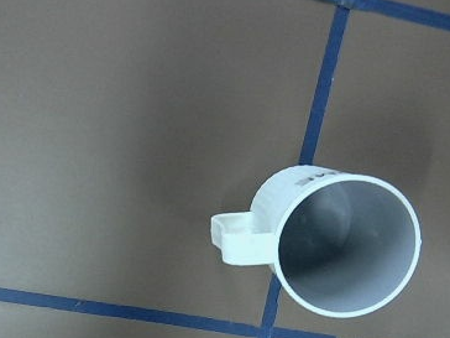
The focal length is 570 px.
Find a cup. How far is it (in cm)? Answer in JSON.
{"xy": [338, 235], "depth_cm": 41.7}
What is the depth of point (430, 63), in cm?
39.2
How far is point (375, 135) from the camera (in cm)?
40.2
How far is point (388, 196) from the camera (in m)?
0.33
